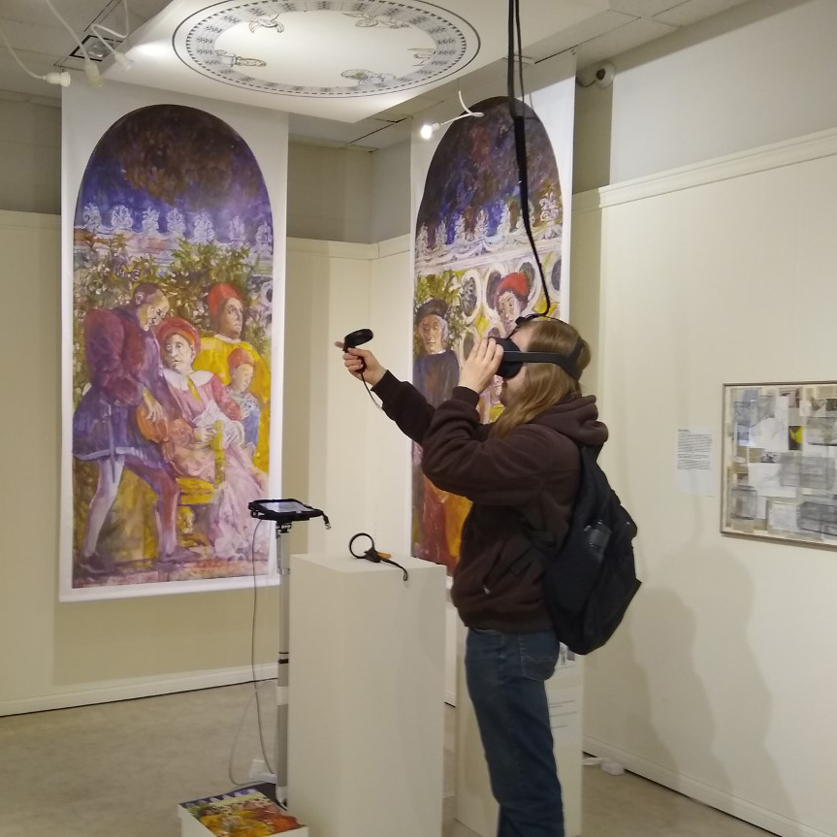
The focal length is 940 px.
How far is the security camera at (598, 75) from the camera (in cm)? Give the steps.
Edges: (576, 80), (616, 72)
Actual size: about 16.7 cm
Size in pixels = sqrt((616 - 576)^2 + (80 - 72)^2) = 41 px
Depth = focal length * actual size / size in pixels = 940 * 16.7 / 41 = 382.9 cm
